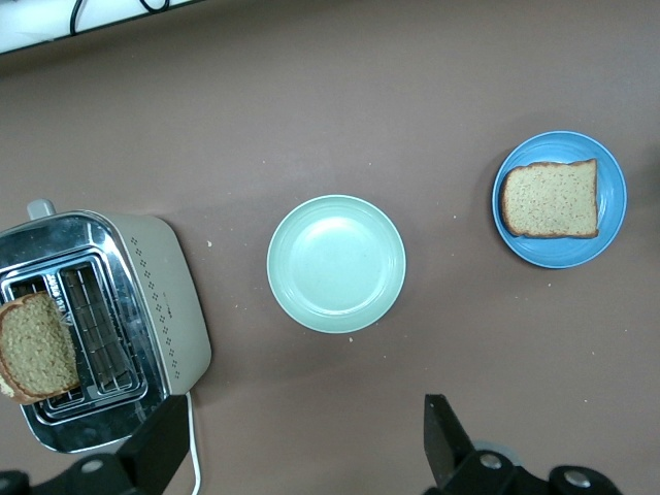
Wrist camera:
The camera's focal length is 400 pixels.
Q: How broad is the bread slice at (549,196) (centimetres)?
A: I'd estimate 13.7 centimetres.
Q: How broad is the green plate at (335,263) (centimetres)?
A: I'd estimate 19.7 centimetres.
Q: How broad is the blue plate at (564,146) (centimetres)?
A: I'd estimate 19.4 centimetres.
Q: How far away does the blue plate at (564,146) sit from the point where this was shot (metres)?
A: Estimated at 0.586 metres.
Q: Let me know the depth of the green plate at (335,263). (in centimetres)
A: Roughly 59.0 centimetres from the viewpoint.
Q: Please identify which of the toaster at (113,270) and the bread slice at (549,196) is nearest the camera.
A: Closer: the toaster
